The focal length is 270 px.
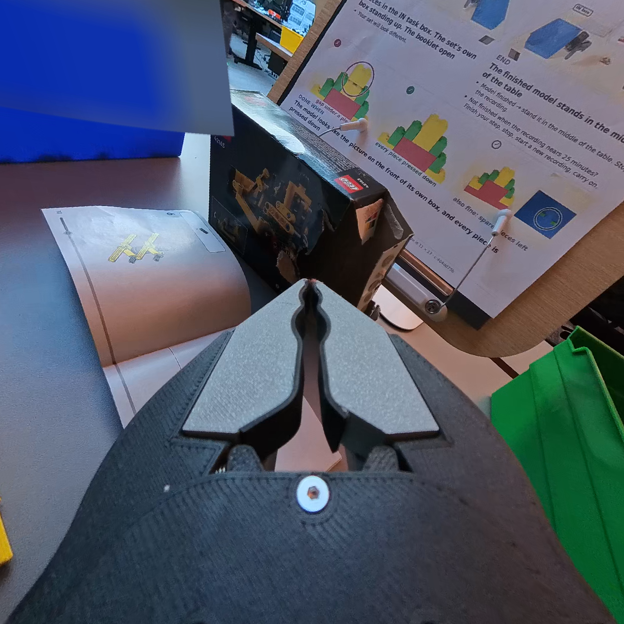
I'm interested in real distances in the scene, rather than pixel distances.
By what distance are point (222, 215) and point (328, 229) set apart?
130 mm

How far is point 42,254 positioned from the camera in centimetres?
18.9

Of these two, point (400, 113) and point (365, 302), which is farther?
point (400, 113)

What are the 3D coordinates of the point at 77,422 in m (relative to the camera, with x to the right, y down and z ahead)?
(-0.120, 0.057, 0.139)

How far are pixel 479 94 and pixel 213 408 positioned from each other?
11.51 inches

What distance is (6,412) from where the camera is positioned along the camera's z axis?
0.131 meters

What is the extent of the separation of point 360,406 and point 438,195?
220 mm

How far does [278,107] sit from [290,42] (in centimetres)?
245.8

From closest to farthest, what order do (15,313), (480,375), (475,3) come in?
(15,313) < (475,3) < (480,375)

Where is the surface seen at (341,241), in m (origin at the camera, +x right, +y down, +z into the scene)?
(0.019, -0.046, 0.178)

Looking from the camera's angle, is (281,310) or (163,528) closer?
(163,528)

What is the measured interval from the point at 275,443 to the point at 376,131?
269 millimetres

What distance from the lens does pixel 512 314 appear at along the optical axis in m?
0.214

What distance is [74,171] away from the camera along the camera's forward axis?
25.5 centimetres

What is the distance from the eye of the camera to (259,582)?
4.1cm

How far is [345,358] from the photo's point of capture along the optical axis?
0.281ft

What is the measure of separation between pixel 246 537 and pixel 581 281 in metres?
0.267

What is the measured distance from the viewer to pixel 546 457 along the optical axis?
0.183 metres

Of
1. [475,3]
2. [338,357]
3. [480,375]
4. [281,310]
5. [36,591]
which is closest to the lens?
[36,591]

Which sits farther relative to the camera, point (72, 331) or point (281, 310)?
point (72, 331)

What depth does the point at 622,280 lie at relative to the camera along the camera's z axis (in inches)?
48.25

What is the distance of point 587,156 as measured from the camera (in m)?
0.193

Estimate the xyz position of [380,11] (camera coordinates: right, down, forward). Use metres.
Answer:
(0.060, -0.265, 0.235)
